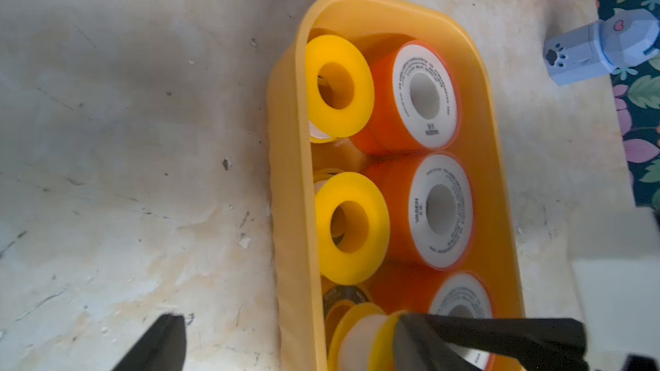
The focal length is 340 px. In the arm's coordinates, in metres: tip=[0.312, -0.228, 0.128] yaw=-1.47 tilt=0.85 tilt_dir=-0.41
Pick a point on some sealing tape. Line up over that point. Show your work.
Sealing tape: pixel (414, 114)
Going straight down, the gripper lands at: (197, 277)
Offset right in the picture: about 0.120 m
Offset up in the picture: about 0.092 m
Picture right, in the arm's axes = (cos(yaw), sin(yaw)) = (cos(-1.47), sin(-1.47)) = (0.101, -0.995)
Picture up, in the arm's axes = (-sin(yaw), cos(yaw)) = (0.995, 0.101)
Move = offset right * picture right + offset up * picture up = 0.120 * (0.101, -0.995) + 0.092 * (0.995, 0.101) = (0.104, -0.110) m
Target = tip + move = (0.312, -0.228) + (0.104, -0.110) = (0.416, -0.338) m
Length of the move = sqrt(0.104^2 + (-0.110)^2) = 0.151 m
Lined up before the move (within 0.02 m)? 0.151 >= 0.02, so no
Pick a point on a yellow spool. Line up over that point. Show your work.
Yellow spool: pixel (339, 76)
Going straight down, the gripper lands at: (197, 277)
Offset right in the picture: about 0.069 m
Offset up in the picture: about 0.112 m
Picture right, in the arm's axes = (cos(yaw), sin(yaw)) = (cos(-1.47), sin(-1.47)) = (0.101, -0.995)
Picture up, in the arm's axes = (-sin(yaw), cos(yaw)) = (0.995, 0.101)
Move = offset right * picture right + offset up * picture up = 0.069 * (0.101, -0.995) + 0.112 * (0.995, 0.101) = (0.118, -0.057) m
Target = tip + move = (0.312, -0.228) + (0.118, -0.057) = (0.430, -0.285) m
Length of the move = sqrt(0.118^2 + (-0.057)^2) = 0.131 m
Lined up before the move (within 0.02 m)? 0.131 >= 0.02, so no
